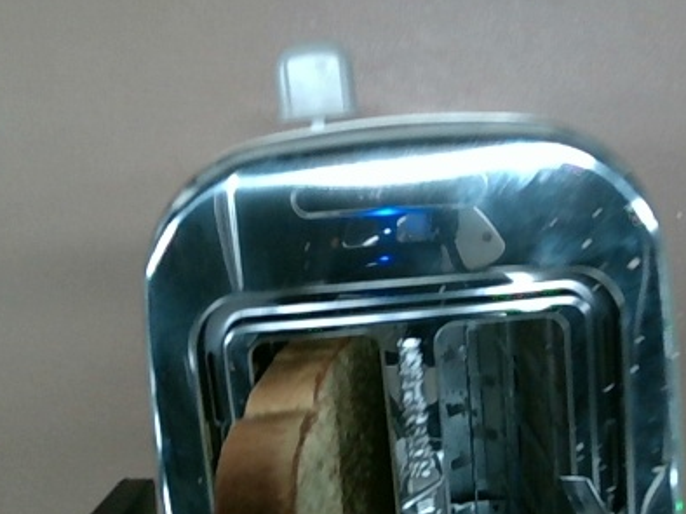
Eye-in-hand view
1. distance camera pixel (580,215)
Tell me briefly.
Depth: 18.0 centimetres.
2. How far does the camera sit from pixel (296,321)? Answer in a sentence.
I'd estimate 19.1 centimetres.
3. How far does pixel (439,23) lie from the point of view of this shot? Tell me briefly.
About 34.9 centimetres.
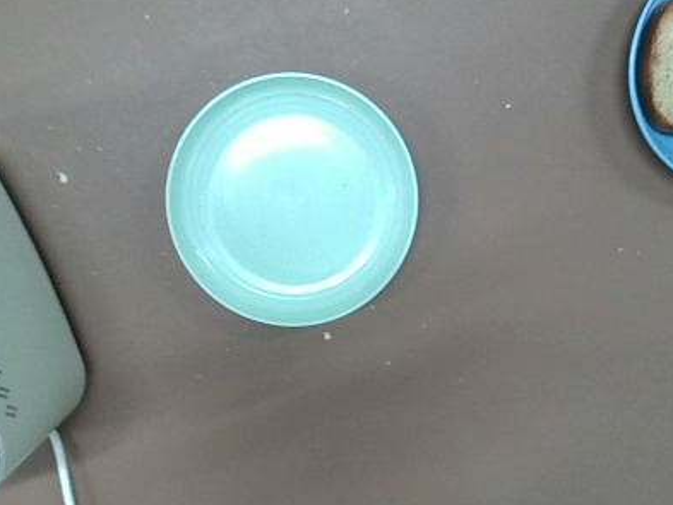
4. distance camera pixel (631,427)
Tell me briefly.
Depth: 58.5 centimetres.
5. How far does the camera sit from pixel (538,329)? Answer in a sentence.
I'd estimate 57.0 centimetres.
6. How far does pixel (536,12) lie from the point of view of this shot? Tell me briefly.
About 53.4 centimetres.
